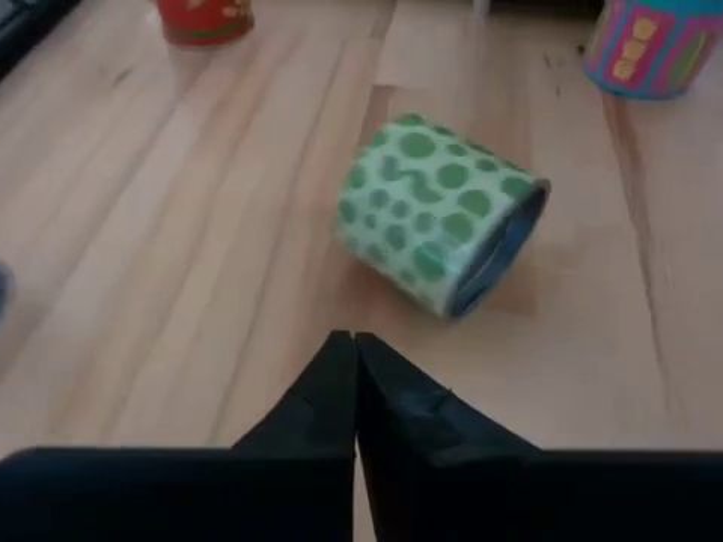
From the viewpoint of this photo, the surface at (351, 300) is twenty-one centimetres away.
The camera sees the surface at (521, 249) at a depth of twenty-three centimetres.
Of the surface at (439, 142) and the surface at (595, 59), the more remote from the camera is the surface at (595, 59).
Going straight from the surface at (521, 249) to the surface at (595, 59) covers fifteen centimetres.
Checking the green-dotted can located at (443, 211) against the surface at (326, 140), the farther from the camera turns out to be the surface at (326, 140).
